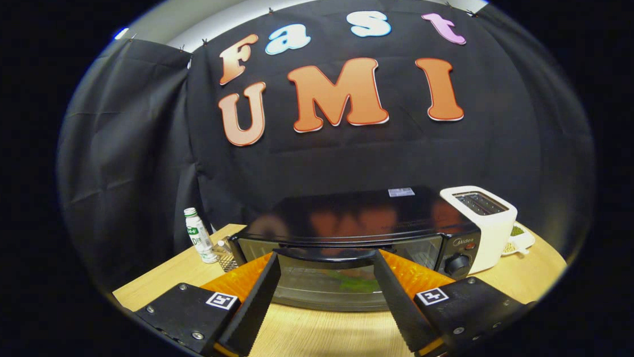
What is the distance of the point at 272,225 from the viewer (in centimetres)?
24.5

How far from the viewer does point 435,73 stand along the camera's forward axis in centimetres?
46.4

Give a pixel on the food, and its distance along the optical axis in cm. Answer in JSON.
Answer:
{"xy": [358, 284], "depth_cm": 18.0}

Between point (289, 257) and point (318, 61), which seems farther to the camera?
point (318, 61)

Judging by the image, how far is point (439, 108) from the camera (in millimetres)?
494

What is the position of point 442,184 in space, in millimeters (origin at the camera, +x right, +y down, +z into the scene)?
(432, 25, 539)

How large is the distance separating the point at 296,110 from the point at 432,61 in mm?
575

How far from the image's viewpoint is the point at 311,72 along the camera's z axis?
0.594 meters

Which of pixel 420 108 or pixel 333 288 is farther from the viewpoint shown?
pixel 420 108

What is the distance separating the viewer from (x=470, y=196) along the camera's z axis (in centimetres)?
29.0

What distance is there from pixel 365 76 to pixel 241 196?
761 mm

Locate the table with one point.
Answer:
(321,341)

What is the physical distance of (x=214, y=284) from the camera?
8.3cm

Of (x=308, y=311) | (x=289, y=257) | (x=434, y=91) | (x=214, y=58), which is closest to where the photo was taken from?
(x=289, y=257)

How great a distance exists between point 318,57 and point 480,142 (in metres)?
0.706

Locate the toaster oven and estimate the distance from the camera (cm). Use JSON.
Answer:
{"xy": [355, 217], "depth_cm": 23.5}

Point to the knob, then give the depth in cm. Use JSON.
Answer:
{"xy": [458, 265], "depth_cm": 13.9}

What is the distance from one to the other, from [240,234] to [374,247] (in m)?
0.167

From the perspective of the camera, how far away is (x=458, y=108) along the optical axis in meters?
0.469

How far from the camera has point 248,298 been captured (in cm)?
7.5

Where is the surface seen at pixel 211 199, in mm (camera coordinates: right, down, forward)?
(-542, 123, 848)
